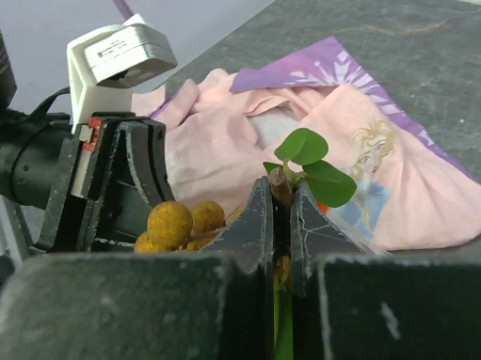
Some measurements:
Drag the green leaf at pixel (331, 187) horizontally toward the nearest side edge of the frame. Which of its sides is at the front, right or left?
right
If a robot asked for the item further left, in the camera's view, chose wrongly, which did it take, the green leaf or the yellow fruit at pixel (170, 218)?
the green leaf
